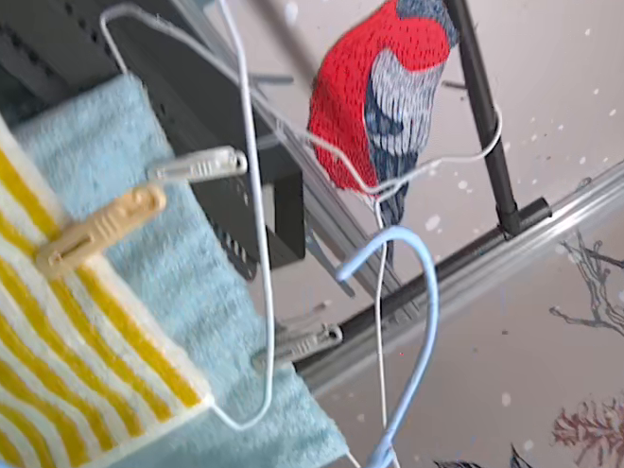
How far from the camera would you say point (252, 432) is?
50.3cm

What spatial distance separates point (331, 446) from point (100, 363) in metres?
0.228

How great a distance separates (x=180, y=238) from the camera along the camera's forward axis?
0.461 meters

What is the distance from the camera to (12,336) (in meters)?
0.314

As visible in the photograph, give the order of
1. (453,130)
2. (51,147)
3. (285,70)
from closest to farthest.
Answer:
(51,147)
(285,70)
(453,130)

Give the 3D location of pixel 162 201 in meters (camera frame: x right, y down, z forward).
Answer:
(-0.061, -0.014, 0.286)

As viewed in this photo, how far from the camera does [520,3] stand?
72.1cm

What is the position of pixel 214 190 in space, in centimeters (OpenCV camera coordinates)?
(-7.6, -3.5, 54.6)

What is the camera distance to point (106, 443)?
334 millimetres

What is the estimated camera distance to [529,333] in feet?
2.998

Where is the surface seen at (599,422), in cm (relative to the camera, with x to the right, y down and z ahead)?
(37.9, 23.0, 79.6)

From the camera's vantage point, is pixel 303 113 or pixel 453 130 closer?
pixel 303 113

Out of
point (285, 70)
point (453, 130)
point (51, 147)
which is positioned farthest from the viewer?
point (453, 130)

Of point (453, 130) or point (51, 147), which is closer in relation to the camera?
point (51, 147)

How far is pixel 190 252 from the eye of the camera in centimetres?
46.4

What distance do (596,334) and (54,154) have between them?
724 millimetres

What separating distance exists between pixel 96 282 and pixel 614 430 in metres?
0.712

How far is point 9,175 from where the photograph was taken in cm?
28.9

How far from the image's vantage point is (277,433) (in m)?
0.499

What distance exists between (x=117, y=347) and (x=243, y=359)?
0.609ft

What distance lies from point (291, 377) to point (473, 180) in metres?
0.511

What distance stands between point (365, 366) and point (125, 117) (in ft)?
2.275
